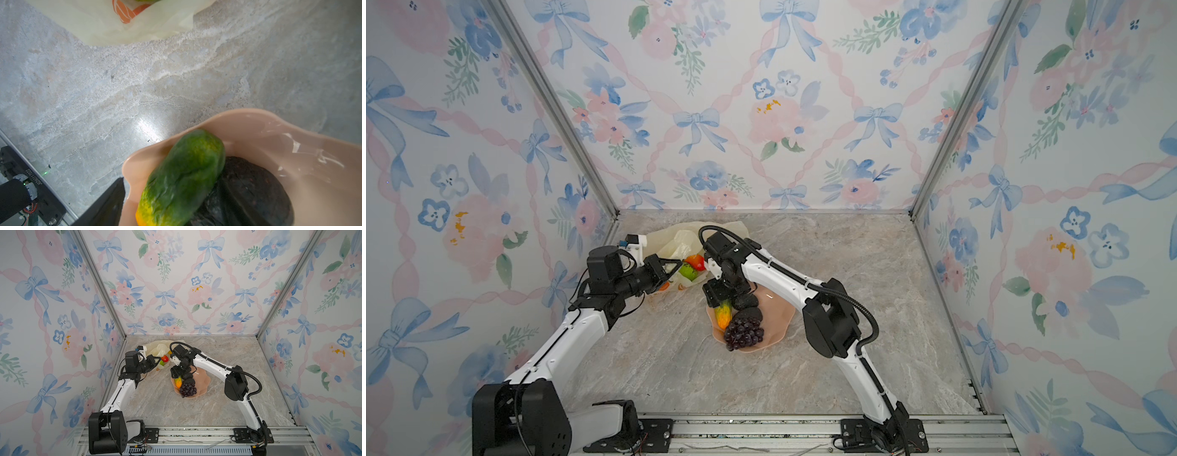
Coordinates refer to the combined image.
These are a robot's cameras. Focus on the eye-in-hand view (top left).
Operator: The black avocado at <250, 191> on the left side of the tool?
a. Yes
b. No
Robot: b
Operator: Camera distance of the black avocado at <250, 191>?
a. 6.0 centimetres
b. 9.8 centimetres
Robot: b
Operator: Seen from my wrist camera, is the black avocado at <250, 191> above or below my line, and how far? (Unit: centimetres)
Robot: 0.7 centimetres down
